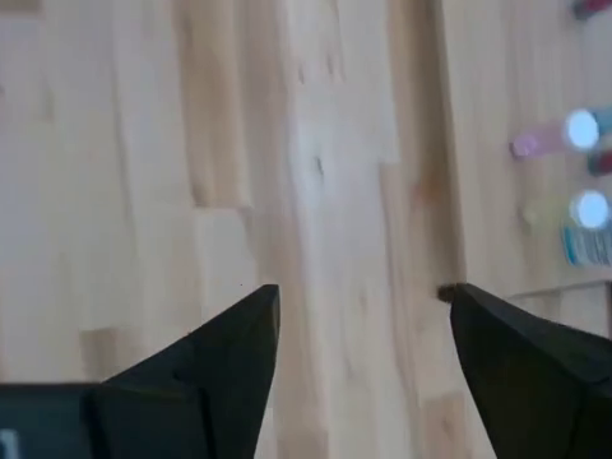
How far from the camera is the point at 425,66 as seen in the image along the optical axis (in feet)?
1.19

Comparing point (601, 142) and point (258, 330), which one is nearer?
point (258, 330)

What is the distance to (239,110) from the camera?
329 mm

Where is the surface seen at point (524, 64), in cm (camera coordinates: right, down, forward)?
(18.2, -13.7, 33.2)

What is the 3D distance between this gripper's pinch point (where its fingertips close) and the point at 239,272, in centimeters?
23.2

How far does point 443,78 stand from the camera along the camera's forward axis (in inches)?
12.73

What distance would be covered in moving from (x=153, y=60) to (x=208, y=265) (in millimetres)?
160

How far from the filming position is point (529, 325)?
0.250 feet

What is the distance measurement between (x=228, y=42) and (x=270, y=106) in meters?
0.06

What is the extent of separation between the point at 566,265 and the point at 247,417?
13.90 inches

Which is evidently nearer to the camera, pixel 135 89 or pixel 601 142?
pixel 135 89

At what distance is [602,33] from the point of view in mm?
347

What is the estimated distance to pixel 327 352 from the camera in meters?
0.34

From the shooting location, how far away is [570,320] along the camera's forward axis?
15.60 inches

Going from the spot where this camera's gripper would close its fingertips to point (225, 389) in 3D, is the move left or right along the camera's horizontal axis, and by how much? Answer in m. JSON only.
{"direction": "left", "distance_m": 0.030}

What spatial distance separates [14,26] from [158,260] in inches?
7.44

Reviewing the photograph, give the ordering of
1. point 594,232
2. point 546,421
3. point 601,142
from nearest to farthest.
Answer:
point 546,421 → point 594,232 → point 601,142

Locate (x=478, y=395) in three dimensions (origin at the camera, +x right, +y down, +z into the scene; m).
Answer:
(0.038, 0.037, 0.088)

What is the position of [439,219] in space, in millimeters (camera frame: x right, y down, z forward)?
(120, -9, 366)

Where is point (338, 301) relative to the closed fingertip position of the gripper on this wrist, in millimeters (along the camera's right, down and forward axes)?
(11, 41, 238)

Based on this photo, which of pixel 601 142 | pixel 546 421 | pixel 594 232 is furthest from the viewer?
pixel 601 142

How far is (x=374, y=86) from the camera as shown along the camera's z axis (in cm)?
35.3

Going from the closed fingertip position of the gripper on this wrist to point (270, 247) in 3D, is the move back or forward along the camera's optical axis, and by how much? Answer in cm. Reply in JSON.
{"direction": "forward", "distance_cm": 22.7}

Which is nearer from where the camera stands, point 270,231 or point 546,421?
point 546,421

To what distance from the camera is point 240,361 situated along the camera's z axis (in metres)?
0.07

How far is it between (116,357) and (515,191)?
1.107 feet

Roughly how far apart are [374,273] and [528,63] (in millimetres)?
218
